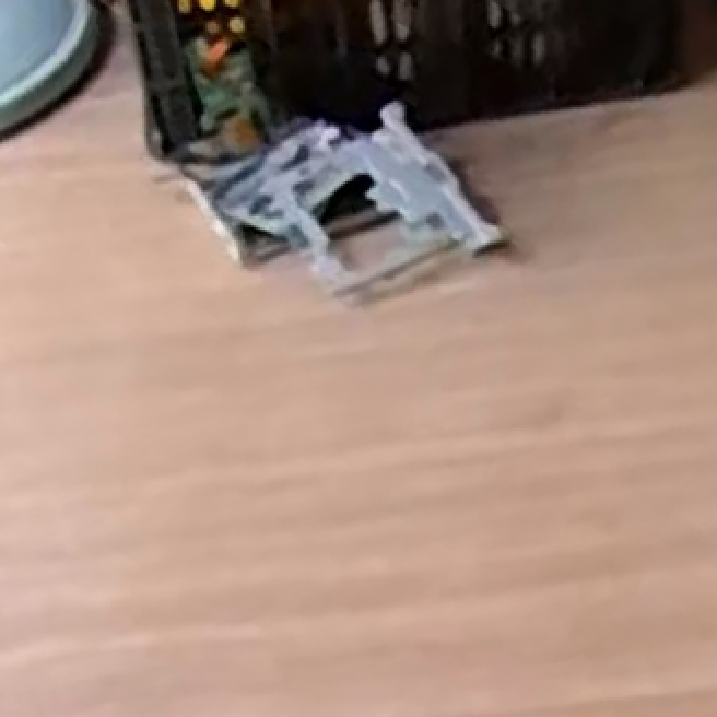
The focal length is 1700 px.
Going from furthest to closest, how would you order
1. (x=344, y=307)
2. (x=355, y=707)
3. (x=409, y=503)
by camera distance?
(x=344, y=307) > (x=409, y=503) > (x=355, y=707)

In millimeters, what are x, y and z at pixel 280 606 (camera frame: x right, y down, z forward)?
(-50, 160, 1098)

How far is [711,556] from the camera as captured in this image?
1098 millimetres

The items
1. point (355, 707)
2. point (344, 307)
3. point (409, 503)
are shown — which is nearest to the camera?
point (355, 707)

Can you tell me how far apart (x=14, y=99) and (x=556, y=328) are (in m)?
0.612

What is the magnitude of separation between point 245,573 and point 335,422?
15.1 centimetres

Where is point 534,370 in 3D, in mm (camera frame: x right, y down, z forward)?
(129, 9, 1239)

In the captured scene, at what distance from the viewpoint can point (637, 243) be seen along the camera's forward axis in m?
1.348

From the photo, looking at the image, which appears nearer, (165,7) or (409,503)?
(409,503)

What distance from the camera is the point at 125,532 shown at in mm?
1155

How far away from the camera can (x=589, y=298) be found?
1.297 meters

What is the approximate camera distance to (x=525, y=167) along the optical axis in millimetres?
1467

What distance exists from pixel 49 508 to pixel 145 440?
3.33 inches

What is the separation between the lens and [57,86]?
1.618 meters

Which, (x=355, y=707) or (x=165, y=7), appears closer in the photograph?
(x=355, y=707)

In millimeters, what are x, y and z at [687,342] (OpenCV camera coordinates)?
(243, -12, 1246)

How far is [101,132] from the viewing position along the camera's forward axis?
155.8 centimetres

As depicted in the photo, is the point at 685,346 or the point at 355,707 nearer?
the point at 355,707

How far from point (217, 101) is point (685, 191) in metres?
0.411

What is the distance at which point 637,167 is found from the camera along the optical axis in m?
1.435

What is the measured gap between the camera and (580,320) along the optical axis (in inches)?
50.33

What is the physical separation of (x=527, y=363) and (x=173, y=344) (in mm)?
274

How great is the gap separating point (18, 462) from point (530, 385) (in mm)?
368
